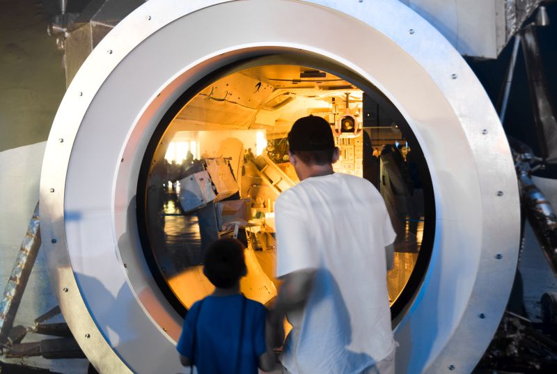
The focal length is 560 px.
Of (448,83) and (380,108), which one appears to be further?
(380,108)

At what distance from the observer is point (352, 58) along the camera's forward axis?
2227 mm

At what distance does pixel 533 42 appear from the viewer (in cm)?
208

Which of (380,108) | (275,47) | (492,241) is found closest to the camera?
(492,241)

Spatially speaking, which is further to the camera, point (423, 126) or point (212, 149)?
point (212, 149)

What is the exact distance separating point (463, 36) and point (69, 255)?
1909mm

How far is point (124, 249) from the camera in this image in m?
2.64

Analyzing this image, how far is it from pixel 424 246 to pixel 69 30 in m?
1.91

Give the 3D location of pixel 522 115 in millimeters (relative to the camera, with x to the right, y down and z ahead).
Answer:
(917, -267, 2086)

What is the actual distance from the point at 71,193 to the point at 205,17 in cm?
98

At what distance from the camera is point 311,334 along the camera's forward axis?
5.53 feet

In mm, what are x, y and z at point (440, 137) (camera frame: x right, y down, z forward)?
(618, -189, 2119)

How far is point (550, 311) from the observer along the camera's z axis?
209 centimetres

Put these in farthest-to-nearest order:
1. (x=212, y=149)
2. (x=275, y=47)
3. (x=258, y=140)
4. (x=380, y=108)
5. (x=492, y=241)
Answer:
(x=258, y=140)
(x=212, y=149)
(x=380, y=108)
(x=275, y=47)
(x=492, y=241)

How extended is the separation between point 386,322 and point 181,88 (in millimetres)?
1536

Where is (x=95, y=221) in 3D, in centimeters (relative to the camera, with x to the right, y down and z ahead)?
(-85, 16, 257)

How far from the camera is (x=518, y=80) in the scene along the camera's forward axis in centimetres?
211

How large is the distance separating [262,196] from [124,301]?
2665 millimetres

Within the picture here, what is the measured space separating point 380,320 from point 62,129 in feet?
5.32

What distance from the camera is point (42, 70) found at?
2.70 meters

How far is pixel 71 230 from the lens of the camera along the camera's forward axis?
2506mm

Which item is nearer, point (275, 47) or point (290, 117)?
point (275, 47)

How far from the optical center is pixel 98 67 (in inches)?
95.8
